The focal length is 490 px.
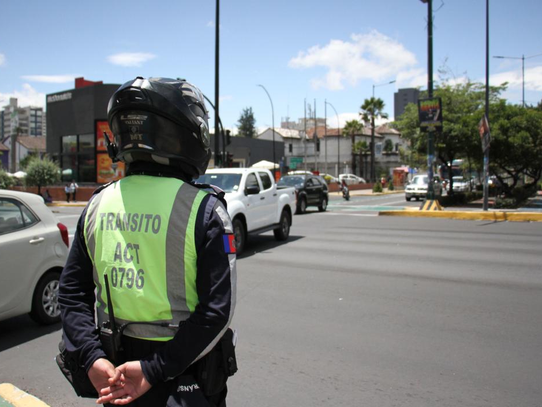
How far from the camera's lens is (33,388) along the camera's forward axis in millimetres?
3906

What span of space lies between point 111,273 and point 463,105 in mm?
25731

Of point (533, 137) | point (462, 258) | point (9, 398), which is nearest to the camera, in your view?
point (9, 398)

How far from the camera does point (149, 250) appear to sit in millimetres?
1795

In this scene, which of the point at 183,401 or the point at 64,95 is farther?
the point at 64,95

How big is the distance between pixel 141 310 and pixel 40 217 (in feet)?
14.1

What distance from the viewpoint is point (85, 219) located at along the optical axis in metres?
2.00

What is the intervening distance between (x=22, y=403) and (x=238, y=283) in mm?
4434

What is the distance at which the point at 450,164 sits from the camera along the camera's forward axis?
25.4 m

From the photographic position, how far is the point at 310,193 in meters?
21.4

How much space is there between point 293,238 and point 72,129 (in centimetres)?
3325

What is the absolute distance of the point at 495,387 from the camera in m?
3.97

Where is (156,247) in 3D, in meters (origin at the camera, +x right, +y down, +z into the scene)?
(-0.43, 0.16, 1.79)

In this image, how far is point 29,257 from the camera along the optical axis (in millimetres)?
5166

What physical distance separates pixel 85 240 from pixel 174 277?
18.8 inches

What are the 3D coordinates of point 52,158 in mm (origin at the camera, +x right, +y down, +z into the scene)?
(-19798, -4100, 43017)

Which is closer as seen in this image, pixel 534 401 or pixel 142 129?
pixel 142 129

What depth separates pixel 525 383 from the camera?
4039 mm

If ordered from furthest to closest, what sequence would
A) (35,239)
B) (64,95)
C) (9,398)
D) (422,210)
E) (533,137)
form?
(64,95) → (533,137) → (422,210) → (35,239) → (9,398)

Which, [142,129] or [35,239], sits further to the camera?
[35,239]

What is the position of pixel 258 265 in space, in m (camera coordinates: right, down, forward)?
(-0.23, 1.16, 9.19)

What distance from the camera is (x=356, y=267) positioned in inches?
349

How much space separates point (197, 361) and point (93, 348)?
1.31 feet
